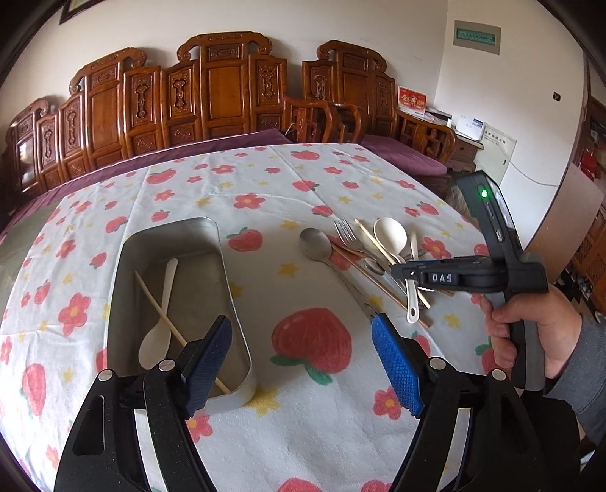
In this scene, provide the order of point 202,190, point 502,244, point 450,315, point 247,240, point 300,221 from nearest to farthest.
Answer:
point 502,244 < point 450,315 < point 247,240 < point 300,221 < point 202,190

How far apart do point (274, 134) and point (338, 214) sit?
902 mm

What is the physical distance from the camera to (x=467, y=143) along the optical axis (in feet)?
3.901

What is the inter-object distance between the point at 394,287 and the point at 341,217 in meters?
0.156

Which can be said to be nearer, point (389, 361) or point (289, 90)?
point (389, 361)

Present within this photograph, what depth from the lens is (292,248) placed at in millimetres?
314

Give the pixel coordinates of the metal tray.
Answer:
(227,280)

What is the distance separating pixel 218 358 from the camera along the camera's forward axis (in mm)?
95

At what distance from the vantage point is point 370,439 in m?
0.148

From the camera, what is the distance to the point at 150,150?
0.958 m

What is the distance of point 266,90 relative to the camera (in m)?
1.033

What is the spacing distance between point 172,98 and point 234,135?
42.3 centimetres

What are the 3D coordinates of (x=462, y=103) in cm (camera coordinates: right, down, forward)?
(127.5, -123.5, 121.8)

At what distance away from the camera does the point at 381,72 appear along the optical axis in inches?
45.34

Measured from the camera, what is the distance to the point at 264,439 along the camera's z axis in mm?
145

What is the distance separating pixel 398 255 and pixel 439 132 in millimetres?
1274

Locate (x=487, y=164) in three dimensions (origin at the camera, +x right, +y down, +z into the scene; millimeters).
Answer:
(1387, -699, 1230)

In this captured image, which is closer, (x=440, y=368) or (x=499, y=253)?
(x=440, y=368)
